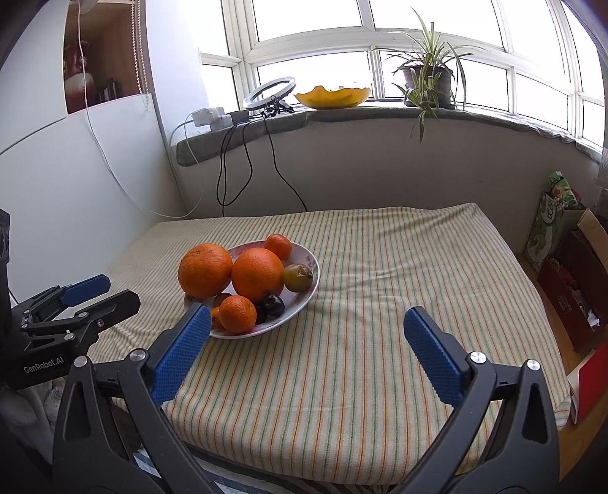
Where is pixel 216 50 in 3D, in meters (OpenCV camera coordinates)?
(-0.467, -0.980, 0.847)

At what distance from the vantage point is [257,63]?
1029 millimetres

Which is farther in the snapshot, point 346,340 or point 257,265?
point 257,265

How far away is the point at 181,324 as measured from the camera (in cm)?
8.5

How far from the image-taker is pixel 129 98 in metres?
0.43

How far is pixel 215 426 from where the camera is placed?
0.15m

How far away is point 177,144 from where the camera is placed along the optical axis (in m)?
0.60

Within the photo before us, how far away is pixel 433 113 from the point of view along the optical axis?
335mm

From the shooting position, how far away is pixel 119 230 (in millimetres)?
467

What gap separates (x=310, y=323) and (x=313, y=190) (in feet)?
1.36

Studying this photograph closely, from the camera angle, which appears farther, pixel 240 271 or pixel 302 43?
pixel 302 43

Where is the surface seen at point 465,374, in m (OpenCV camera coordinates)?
(0.053, 0.045, 0.055)

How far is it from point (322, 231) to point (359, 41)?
3.738 feet

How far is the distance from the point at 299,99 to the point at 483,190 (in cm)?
54.9

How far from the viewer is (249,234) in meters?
0.44

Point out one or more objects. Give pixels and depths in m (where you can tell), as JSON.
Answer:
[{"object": "potted plant", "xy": [427, 81], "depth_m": 0.346}, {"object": "brownish-green fruit", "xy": [298, 277], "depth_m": 0.251}, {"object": "ring light", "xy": [269, 93]}, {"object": "yellow bowl", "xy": [332, 97], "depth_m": 0.467}, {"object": "striped cloth", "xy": [380, 304], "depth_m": 0.256}, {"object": "dark plum", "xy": [274, 305], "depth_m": 0.234}]

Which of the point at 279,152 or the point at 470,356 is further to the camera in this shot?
the point at 279,152

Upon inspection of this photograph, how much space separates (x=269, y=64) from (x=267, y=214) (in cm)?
101.4
